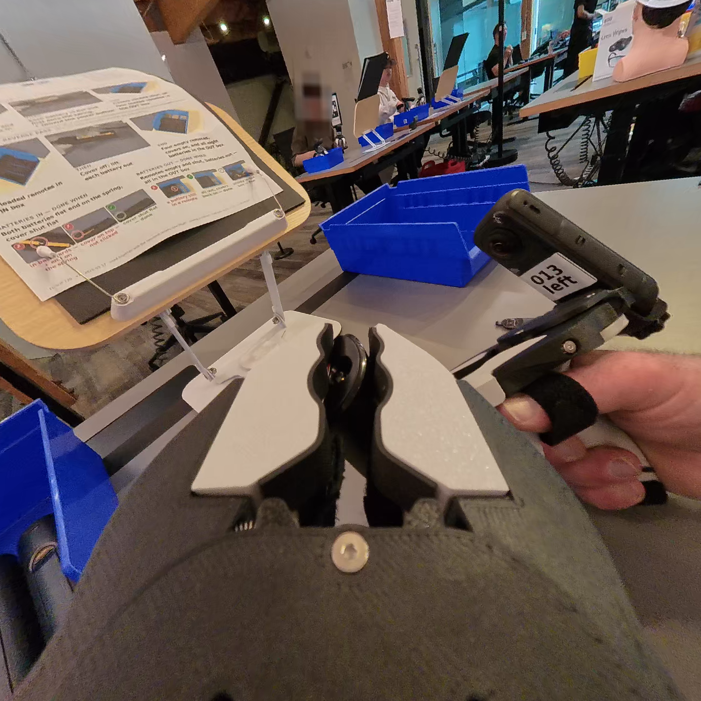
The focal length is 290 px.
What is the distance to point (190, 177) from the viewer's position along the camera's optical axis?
345 mm

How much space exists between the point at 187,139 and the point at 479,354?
1.390ft

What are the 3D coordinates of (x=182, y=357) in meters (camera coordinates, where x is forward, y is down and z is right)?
(0.539, 0.013, -0.307)

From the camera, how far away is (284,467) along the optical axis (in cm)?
6.6

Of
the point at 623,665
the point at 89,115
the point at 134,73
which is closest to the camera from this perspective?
the point at 623,665

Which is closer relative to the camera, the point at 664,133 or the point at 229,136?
the point at 229,136

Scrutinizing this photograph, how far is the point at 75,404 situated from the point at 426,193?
271.5cm

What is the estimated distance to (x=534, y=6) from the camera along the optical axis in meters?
4.92

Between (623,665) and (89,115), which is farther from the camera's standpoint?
(89,115)

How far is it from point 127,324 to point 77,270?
6.6 cm

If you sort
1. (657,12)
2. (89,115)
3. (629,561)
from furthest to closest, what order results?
(657,12)
(89,115)
(629,561)

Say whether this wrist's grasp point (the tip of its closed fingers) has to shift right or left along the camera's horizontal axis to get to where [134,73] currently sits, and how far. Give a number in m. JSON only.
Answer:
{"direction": "left", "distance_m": 0.305}

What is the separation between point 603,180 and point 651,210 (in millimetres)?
1417

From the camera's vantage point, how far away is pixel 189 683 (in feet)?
0.12

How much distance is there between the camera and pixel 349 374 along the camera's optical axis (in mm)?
112

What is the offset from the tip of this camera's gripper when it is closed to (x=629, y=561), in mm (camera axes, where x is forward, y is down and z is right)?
(29, 134, 163)

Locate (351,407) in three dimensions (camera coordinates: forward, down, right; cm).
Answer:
(10.9, 2.1, 0.0)

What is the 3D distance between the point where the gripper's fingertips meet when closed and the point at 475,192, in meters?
0.52

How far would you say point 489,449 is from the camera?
70mm

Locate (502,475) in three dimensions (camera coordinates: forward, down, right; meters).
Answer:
(0.065, 0.028, 0.034)

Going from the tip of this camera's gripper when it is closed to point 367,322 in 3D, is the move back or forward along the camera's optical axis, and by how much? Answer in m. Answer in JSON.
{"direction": "forward", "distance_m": 0.301}

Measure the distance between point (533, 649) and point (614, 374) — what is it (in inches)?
6.10

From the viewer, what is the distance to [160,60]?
350.2 cm

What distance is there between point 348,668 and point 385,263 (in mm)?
510

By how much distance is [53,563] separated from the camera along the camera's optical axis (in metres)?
0.26

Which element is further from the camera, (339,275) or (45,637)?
(339,275)

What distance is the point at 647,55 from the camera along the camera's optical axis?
1.07 m
